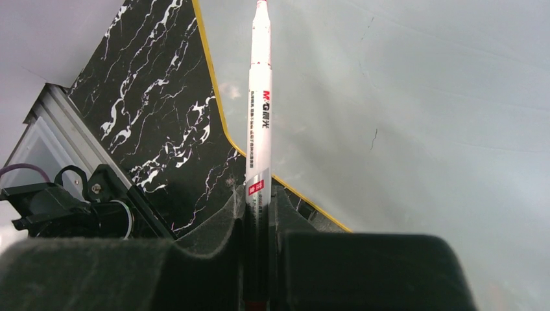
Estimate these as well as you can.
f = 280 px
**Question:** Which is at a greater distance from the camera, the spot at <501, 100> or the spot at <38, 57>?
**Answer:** The spot at <38, 57>, by depth.

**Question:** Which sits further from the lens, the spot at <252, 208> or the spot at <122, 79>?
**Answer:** The spot at <122, 79>, it's more distant.

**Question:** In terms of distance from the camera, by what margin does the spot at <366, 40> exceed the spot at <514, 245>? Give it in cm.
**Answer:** 6.0 cm behind.

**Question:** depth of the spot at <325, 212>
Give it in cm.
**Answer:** Looks like 31.3 cm.

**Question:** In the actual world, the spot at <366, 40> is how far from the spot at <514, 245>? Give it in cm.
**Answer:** About 24.8 cm, straight-line.

